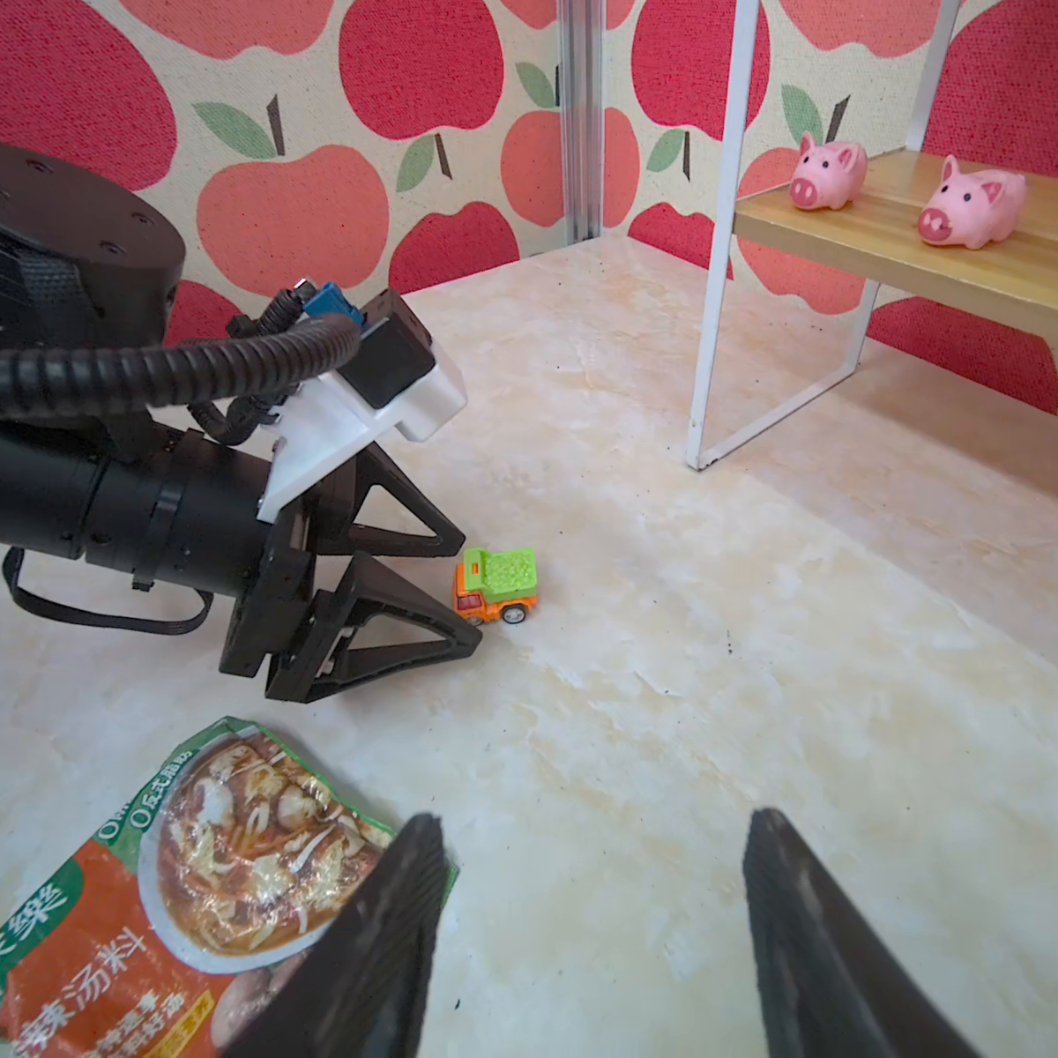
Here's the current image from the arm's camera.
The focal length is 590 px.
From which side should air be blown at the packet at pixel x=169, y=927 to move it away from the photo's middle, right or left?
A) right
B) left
A)
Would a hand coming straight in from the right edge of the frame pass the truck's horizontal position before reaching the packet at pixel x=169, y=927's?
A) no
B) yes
B)
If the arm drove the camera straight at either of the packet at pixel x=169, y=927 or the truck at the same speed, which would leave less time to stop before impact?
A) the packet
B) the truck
A)
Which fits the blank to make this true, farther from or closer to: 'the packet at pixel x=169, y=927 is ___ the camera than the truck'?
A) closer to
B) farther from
A)
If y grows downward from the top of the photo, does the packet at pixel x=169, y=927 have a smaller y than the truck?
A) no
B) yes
A)
